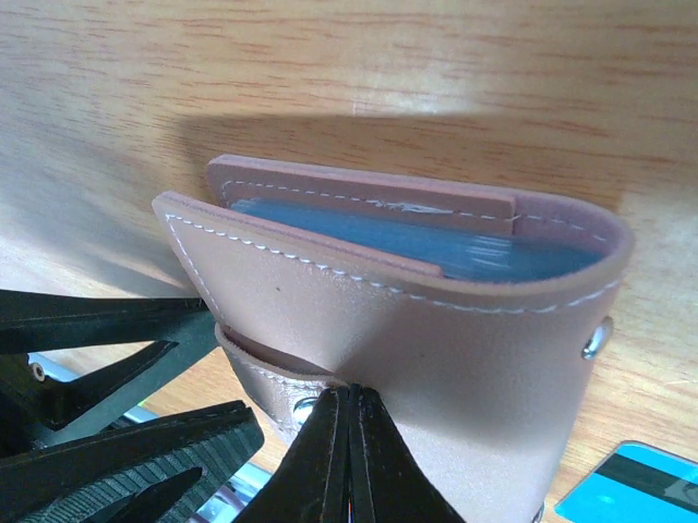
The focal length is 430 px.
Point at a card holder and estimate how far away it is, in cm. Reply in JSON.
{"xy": [478, 362], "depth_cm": 7.3}
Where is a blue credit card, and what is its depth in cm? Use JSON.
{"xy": [644, 484], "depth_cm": 9.5}
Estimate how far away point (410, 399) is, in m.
0.09
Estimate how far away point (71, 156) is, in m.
0.11
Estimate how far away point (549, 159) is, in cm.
5.5
